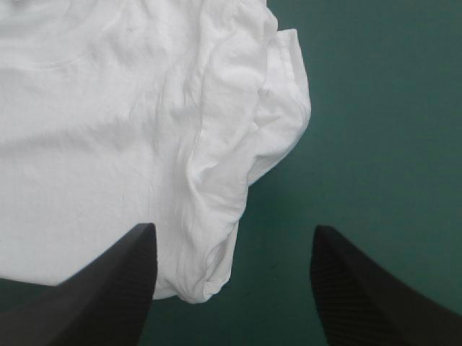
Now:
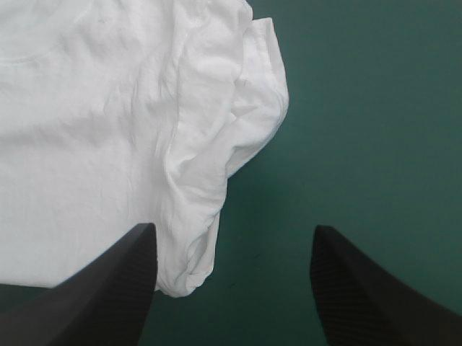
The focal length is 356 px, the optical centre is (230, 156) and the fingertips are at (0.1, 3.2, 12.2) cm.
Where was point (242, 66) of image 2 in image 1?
[265, 76]
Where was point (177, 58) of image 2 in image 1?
[202, 67]
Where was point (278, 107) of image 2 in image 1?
[300, 117]
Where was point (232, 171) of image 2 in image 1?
[253, 180]
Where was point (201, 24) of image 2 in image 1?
[227, 35]
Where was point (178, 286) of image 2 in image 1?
[196, 292]
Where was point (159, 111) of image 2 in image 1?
[183, 118]
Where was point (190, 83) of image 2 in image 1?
[214, 93]
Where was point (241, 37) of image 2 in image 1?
[265, 48]
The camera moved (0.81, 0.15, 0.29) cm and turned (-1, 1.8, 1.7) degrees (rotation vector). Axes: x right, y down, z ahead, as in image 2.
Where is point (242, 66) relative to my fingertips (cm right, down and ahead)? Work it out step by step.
Same point in image 1: (265, 76)
Lens distortion: small
Corrected for the turn = (265, 76) rotated by (1, -1.8, -1.7) degrees = (251, 69)
Shift in x = 251 − 242 = 9 px, too small to triangulate
Depth ≈ 28.5 cm
Right of the camera = (x − centre x) × depth / focal length = (242 − 230) × 28.5 / 356 = 1.0 cm
Down from the camera = (y − centre y) × depth / focal length = (66 − 156) × 28.5 / 356 = -7.2 cm
From the fingertips = (right, down, depth) − fingertips = (1.0, -7.2, 28.5) − (0.1, 3.2, 12.2) = (0.9, -10.4, 16.3) cm
Is that point where the fingertips would close? no
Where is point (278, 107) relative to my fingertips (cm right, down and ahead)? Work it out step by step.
Same point in image 1: (300, 117)
Lens distortion: small
Corrected for the turn = (300, 117) rotated by (1, -1.8, -1.7) degrees = (287, 109)
Shift in x = 287 − 278 = 9 px, too small to triangulate
Depth ≈ 28.5 cm
Right of the camera = (x − centre x) × depth / focal length = (278 − 230) × 28.5 / 356 = 3.8 cm
Down from the camera = (y − centre y) × depth / focal length = (107 − 156) × 28.5 / 356 = -3.9 cm
From the fingertips = (right, down, depth) − fingertips = (3.8, -3.9, 28.5) − (0.1, 3.2, 12.2) = (3.7, -7.1, 16.3) cm
Is that point where the fingertips would close? no
